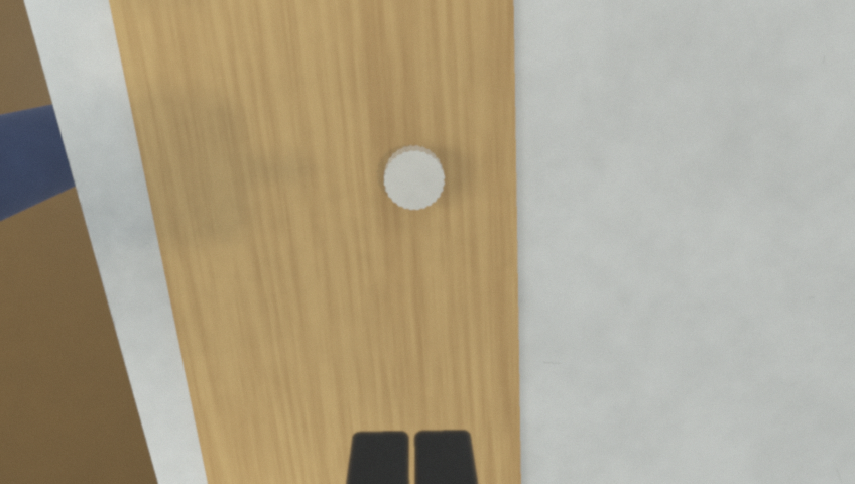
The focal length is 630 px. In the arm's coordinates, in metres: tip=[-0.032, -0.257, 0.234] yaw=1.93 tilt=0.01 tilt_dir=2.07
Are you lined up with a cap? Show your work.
Cap: pixel (413, 177)
Going straight down, the gripper lands at: (405, 170)
Gap right in the picture ≈ 0.005 m
Gap up in the picture ≈ -0.004 m
Picture right, in the arm's axes = (cos(yaw), sin(yaw)) = (cos(1.93), sin(1.93)) = (-0.352, 0.936)
Picture up, in the arm's axes = (-sin(yaw), cos(yaw)) = (-0.936, -0.352)
Move = gap right × picture right + gap up × picture up = 0.005 × (-0.352, 0.936) + (-0.004) × (-0.936, -0.352) = (0.002, 0.006) m
New position = tip + move = (-0.032, -0.257) + (0.002, 0.006) = (-0.030, -0.251) m
Distance to move = √(0.002² + 0.006²) = 0.006 m
Lined up (within 0.02 m)? 0.006 < 0.02, so yes
